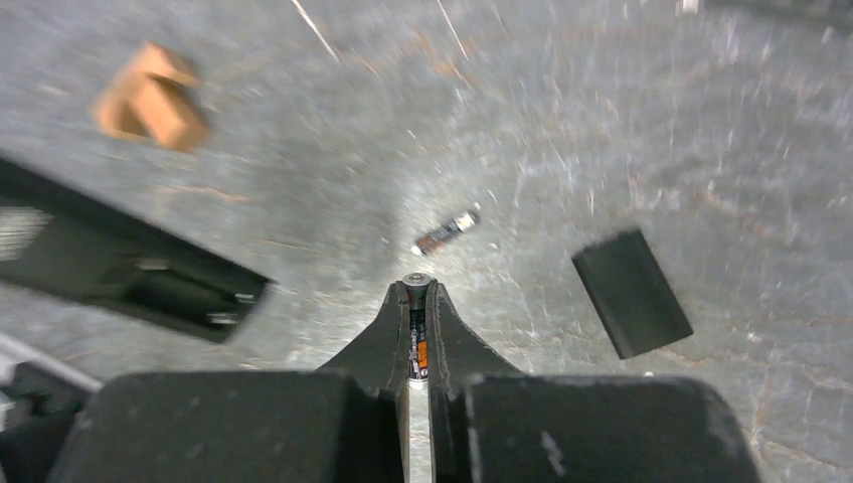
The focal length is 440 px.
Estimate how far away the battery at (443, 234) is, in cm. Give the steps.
Real span ~ 4.8 cm
Endpoints: (412, 252), (478, 215)
Apparent span = sqrt((478 - 412)**2 + (252 - 215)**2) = 76 px
Distance from the camera = focal length * real span / apparent span = 440 * 4.8 / 76 = 27.8 cm
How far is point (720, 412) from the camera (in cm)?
3.2
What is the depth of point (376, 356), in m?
0.084
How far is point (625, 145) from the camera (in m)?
0.240
